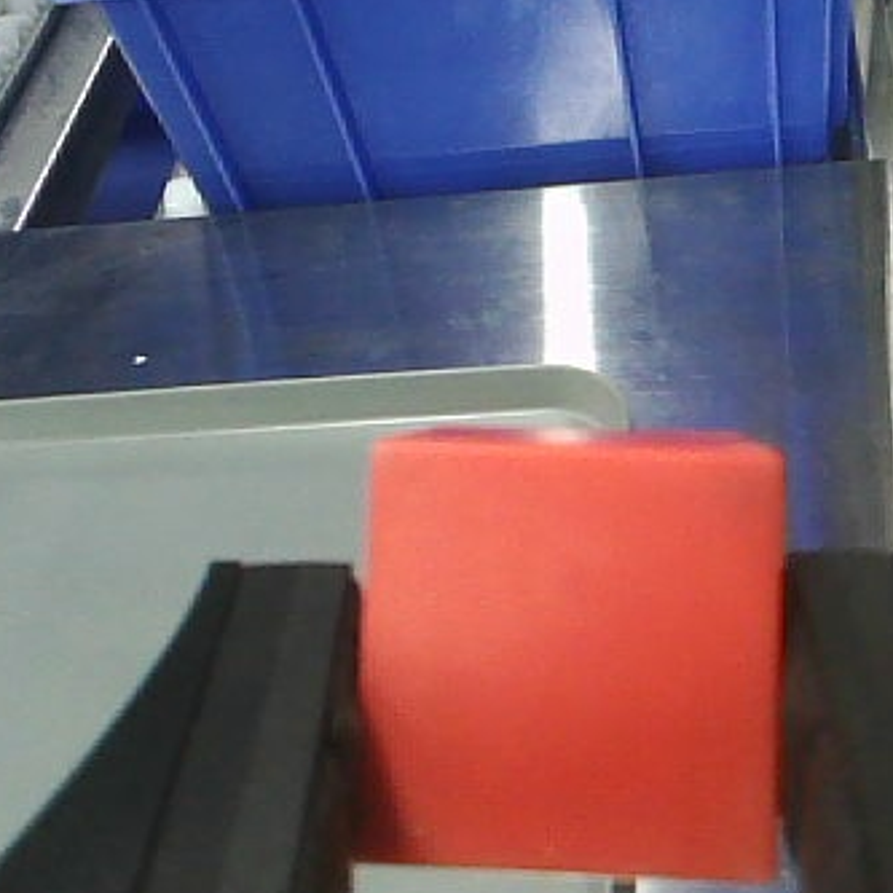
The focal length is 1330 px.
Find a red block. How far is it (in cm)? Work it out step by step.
Location: (569, 674)
Opposite edges: (566, 869), (576, 432)
Apparent size = sqrt((576 - 566)^2 + (869 - 432)^2) = 437 px
Physical size ≈ 3.7 cm
Distance = focal length * physical size / apparent size = 1330 * 3.7 / 437 = 11.3 cm
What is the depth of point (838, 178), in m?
0.581
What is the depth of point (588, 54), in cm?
56.9
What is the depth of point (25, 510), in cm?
48.2
